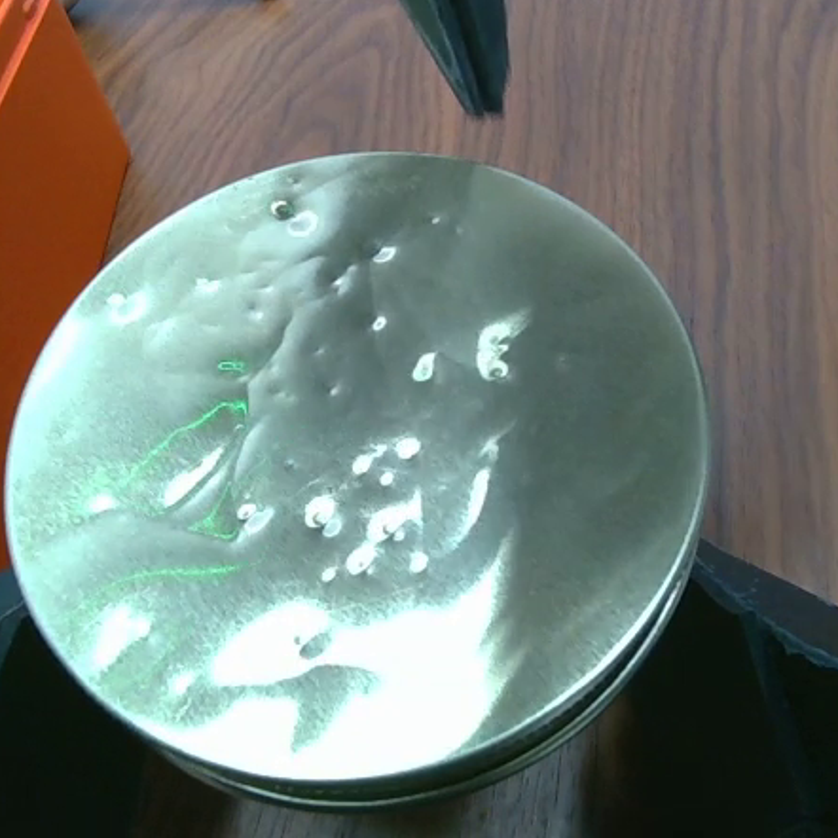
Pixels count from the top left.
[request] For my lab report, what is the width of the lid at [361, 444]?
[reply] About 77 millimeters, judging by the image.
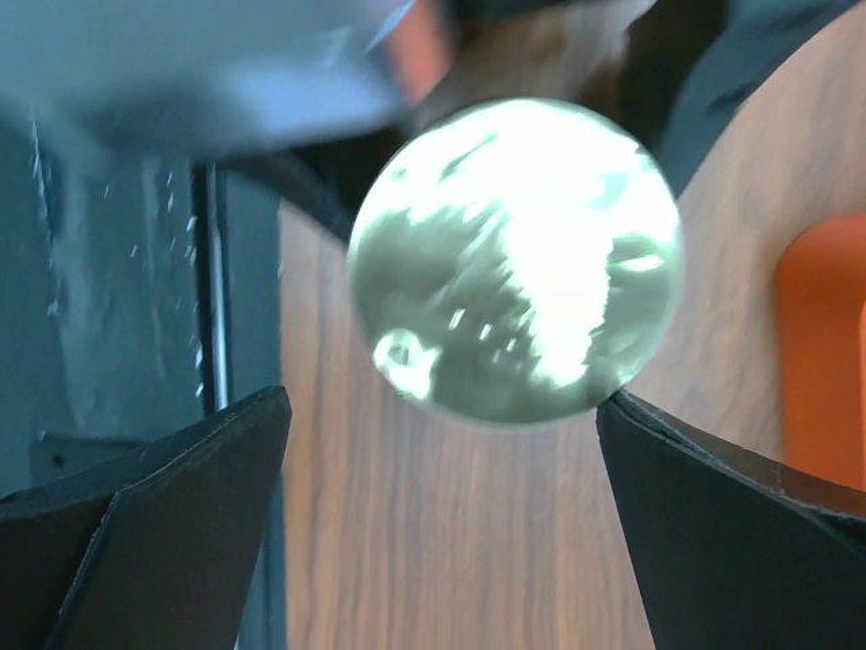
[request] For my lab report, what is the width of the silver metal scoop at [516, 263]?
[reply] About 81 millimeters, judging by the image.
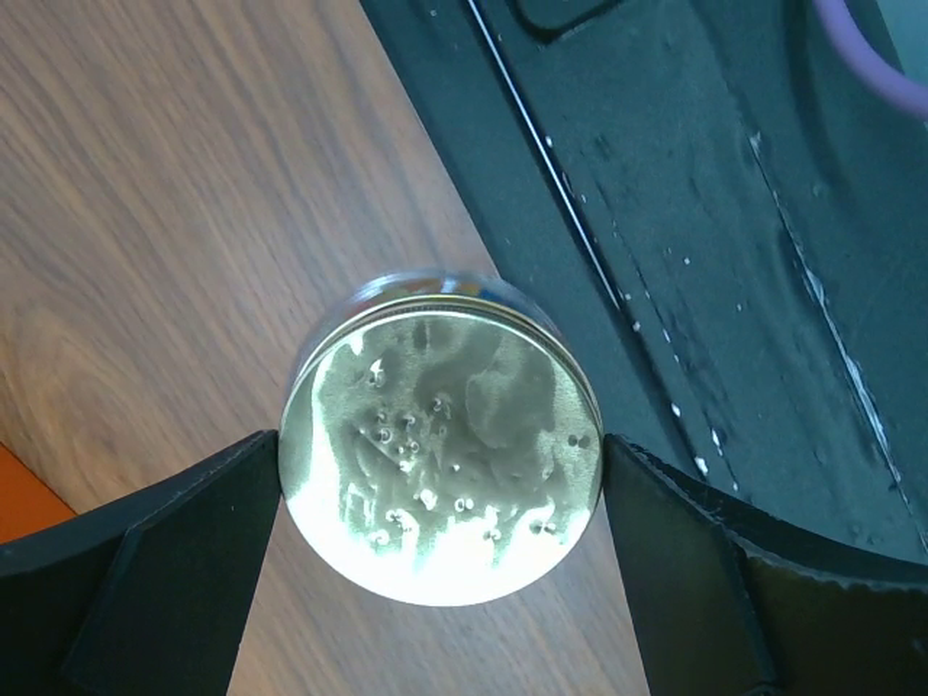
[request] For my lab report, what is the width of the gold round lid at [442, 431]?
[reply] About 75 millimeters, judging by the image.
